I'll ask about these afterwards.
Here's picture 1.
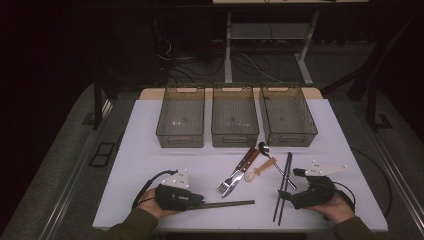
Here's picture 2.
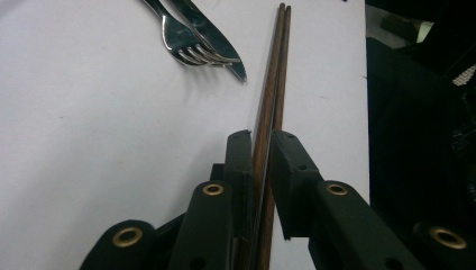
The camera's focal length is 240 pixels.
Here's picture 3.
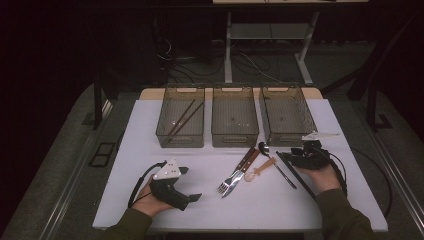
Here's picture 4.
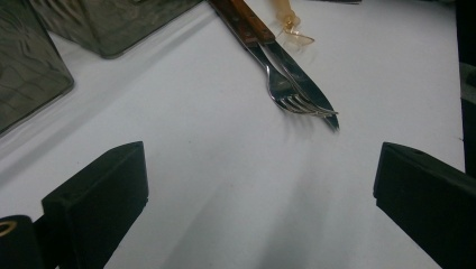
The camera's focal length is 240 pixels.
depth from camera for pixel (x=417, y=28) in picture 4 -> The photo places pixel (x=417, y=28) in picture 4 at a depth of 273 millimeters.
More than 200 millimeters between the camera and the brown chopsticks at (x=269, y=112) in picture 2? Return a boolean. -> False
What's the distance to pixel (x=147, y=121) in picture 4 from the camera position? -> Looking through the camera, pixel (x=147, y=121) in picture 4 is about 164 millimeters away.
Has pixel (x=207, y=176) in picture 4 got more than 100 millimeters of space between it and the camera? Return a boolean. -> True
